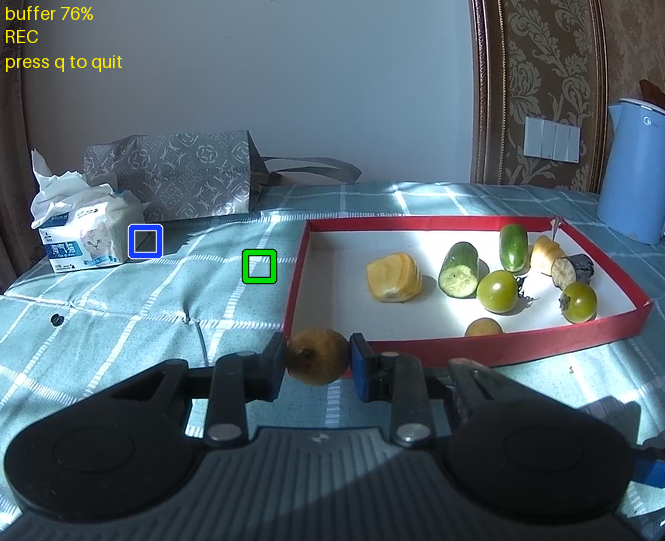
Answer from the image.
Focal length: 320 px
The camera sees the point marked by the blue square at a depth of 15.2in.
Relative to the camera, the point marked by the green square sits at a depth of 12.7in.
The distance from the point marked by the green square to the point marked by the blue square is 7.7in.
